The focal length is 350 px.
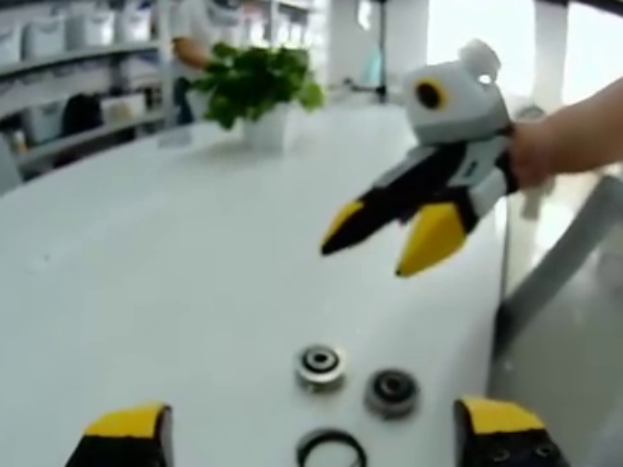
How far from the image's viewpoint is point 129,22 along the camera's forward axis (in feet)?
5.947

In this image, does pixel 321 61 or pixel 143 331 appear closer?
pixel 143 331

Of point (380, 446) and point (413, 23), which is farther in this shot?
point (413, 23)

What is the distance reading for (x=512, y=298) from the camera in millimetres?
337

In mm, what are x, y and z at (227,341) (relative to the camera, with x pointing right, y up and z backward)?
(-77, -99, -307)

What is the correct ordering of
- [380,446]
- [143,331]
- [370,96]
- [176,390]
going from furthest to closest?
[370,96]
[143,331]
[176,390]
[380,446]

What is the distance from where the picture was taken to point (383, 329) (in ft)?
1.053

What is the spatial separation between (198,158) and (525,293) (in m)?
0.813

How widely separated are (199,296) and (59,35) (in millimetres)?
2142

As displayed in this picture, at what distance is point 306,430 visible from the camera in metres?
0.226

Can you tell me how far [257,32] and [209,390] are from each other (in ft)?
12.140

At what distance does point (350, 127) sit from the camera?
1214 mm

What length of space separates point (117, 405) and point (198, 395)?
0.072 meters

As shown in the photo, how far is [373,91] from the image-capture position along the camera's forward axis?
6.769ft

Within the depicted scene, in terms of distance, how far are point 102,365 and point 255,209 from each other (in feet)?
1.186

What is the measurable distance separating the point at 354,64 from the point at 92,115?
12.611ft

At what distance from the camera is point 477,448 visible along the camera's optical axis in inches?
2.86

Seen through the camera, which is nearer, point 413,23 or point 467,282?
point 467,282

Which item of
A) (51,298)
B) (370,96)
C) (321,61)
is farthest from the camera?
(321,61)

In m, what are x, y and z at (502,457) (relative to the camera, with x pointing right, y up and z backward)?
(0.049, -0.057, -0.066)

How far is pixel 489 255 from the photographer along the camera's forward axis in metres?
0.438

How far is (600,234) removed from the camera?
9.43 inches

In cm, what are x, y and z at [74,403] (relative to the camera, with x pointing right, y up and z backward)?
(-20.4, -14.5, -22.4)
